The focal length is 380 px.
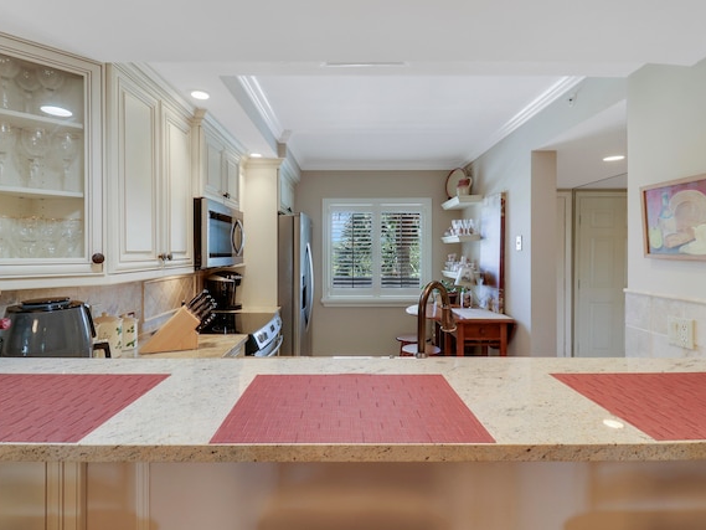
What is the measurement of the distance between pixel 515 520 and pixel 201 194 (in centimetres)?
222

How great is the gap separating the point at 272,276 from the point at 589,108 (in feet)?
8.64

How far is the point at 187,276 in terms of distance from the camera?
275 centimetres

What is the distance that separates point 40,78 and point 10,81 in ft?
0.34

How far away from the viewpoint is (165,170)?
1.97m

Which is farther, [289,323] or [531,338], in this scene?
[289,323]

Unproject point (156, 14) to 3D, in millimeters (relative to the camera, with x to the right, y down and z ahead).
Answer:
(-631, -806, 1200)

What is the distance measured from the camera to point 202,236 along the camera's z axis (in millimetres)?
2301

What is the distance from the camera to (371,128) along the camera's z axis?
3.36 m

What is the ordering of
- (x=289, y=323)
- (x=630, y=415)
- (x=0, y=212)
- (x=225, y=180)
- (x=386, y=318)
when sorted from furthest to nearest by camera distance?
(x=386, y=318) → (x=289, y=323) → (x=225, y=180) → (x=0, y=212) → (x=630, y=415)

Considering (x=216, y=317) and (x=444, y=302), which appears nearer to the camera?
(x=444, y=302)

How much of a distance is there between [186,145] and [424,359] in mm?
1901

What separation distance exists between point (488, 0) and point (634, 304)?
1535 mm

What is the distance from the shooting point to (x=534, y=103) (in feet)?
8.98

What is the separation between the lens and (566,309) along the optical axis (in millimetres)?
4437

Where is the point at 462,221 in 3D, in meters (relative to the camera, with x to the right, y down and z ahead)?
(1.16, -0.46, 4.10)

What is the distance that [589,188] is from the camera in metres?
4.34

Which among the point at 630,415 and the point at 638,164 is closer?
the point at 630,415

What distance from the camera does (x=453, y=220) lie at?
460cm

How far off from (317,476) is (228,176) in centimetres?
252

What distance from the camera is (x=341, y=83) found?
245cm

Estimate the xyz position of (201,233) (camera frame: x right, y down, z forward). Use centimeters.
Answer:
(-93, -19, 230)

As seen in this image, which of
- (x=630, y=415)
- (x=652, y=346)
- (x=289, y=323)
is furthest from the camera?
(x=289, y=323)
